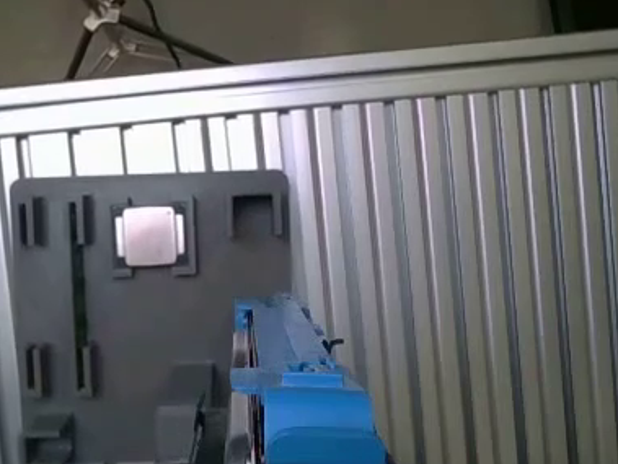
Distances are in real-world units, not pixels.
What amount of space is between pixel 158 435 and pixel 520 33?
1.24m

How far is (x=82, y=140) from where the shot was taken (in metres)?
0.47

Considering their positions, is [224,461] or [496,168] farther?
[496,168]

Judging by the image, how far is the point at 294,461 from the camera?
11.3 cm

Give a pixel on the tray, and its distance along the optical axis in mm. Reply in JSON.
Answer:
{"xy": [152, 347], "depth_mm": 469}

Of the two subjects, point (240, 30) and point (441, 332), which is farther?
point (240, 30)

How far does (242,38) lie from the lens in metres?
1.27

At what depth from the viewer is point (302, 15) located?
4.221 feet

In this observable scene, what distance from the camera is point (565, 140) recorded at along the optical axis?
0.52m

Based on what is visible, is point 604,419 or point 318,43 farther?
point 318,43

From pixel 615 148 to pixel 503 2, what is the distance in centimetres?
92.3

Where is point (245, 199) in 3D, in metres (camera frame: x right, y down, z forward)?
(-0.047, -0.024, 0.476)

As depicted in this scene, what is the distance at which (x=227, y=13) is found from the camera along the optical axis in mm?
1265

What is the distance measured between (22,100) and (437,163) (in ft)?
1.04

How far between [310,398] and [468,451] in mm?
426

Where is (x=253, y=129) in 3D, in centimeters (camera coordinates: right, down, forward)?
(-4.2, -7.7, 48.6)

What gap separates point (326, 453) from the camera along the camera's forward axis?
0.374ft

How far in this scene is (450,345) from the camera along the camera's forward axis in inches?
19.83

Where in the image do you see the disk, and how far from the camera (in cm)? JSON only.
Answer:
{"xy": [300, 445], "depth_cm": 11.4}
